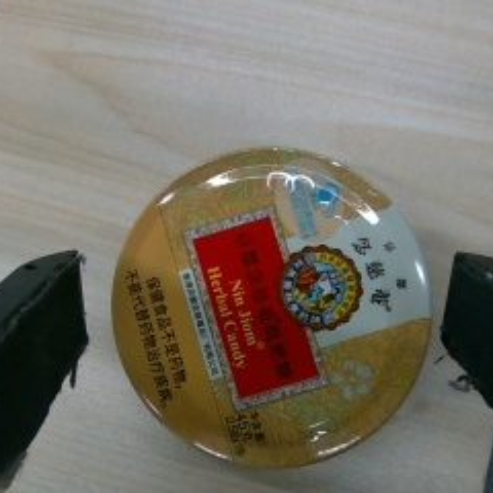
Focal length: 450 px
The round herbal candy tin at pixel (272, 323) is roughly 6 centimeters across.
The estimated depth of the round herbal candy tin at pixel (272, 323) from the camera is 10 centimeters.
